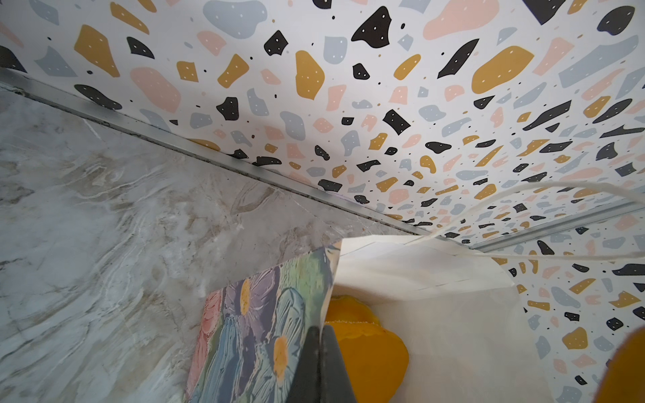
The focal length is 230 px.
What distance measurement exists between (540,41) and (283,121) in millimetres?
338

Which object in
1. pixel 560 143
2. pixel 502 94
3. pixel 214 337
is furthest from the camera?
pixel 560 143

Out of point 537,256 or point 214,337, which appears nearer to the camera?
point 214,337

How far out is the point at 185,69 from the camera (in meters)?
0.285

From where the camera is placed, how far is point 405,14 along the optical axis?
242 millimetres

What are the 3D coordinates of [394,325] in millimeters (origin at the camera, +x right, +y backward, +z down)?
(92, -273, 130)

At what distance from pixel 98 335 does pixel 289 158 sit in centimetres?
34.1

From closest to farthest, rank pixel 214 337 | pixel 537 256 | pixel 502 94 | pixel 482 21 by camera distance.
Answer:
pixel 214 337 → pixel 482 21 → pixel 502 94 → pixel 537 256

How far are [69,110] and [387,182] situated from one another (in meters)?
0.531

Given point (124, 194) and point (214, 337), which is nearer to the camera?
point (214, 337)

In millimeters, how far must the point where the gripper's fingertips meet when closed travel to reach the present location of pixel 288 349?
27

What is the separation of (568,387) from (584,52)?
30.50 inches

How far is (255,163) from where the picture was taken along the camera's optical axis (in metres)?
0.443

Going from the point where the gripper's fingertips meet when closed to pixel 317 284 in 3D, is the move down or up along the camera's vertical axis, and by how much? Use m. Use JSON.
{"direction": "up", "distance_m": 0.018}

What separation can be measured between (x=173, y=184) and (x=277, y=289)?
27.9 cm

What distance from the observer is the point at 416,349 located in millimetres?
244

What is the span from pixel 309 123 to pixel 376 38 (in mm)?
144

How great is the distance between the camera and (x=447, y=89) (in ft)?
1.045

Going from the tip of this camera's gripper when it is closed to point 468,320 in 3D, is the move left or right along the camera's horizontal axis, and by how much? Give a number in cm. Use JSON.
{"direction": "right", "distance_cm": 14.3}

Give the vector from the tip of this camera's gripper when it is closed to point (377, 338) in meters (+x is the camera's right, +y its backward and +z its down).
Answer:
(0.060, -0.135, 0.070)

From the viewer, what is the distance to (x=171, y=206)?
1.037ft

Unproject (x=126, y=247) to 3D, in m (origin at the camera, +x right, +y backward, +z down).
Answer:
(-0.234, -0.273, 0.041)

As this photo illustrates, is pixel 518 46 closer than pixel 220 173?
Yes

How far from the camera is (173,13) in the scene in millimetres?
236

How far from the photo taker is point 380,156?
0.436 m

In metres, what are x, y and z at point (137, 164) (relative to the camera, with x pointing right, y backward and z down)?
(-0.251, -0.312, -0.060)

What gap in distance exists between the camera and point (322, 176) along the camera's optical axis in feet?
1.583
